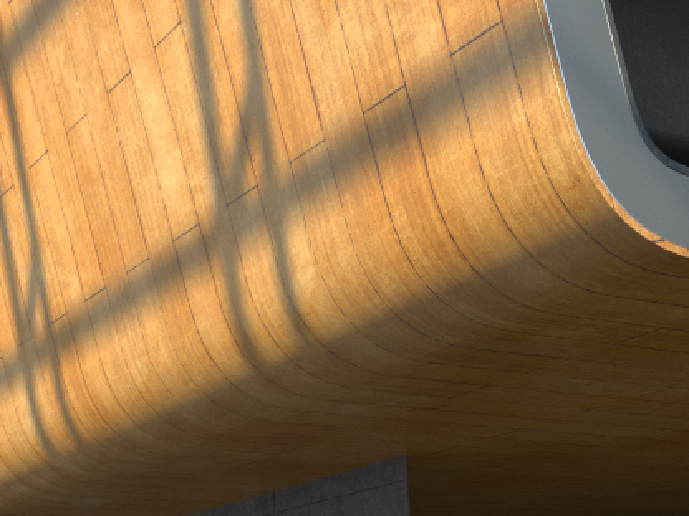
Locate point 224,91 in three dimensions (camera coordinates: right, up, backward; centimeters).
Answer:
(-54, 72, -672)

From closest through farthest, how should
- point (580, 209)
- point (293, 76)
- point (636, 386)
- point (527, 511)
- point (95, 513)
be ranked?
1. point (580, 209)
2. point (293, 76)
3. point (636, 386)
4. point (95, 513)
5. point (527, 511)

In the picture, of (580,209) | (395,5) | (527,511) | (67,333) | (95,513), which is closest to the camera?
(580,209)

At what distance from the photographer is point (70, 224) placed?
822cm

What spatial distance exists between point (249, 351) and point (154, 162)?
109 cm

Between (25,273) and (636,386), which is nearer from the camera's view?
(636,386)

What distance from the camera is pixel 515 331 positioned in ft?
19.7

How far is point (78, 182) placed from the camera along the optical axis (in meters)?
8.06

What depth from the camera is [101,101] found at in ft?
25.3

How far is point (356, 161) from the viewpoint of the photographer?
5972mm

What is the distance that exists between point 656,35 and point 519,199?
9385 millimetres

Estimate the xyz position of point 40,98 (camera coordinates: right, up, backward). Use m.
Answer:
(-1.69, 0.87, -8.31)

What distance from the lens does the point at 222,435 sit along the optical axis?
26.1 feet

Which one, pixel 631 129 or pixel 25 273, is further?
pixel 25 273

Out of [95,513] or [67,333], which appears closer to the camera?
[67,333]

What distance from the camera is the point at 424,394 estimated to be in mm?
7119

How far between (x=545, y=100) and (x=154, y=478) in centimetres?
501

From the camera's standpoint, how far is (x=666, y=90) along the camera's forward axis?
14.1m

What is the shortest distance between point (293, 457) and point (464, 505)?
284 centimetres

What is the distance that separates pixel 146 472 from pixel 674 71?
7329 millimetres

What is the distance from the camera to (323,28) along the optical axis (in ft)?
19.9

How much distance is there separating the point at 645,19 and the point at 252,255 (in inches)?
330

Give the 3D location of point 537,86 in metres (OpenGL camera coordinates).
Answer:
(0.63, 0.55, -5.10)
